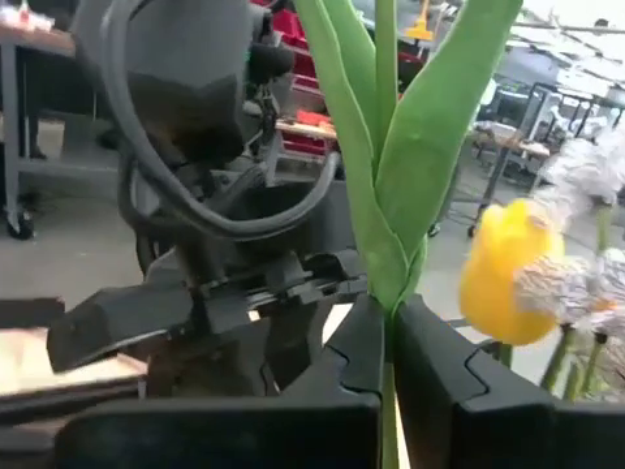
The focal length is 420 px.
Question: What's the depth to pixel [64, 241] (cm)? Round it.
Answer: 220

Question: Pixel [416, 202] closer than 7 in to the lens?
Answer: yep

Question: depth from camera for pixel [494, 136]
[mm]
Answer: 3426

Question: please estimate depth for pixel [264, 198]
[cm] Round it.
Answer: 20

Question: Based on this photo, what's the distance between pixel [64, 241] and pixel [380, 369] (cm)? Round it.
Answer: 247

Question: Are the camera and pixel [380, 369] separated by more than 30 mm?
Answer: yep

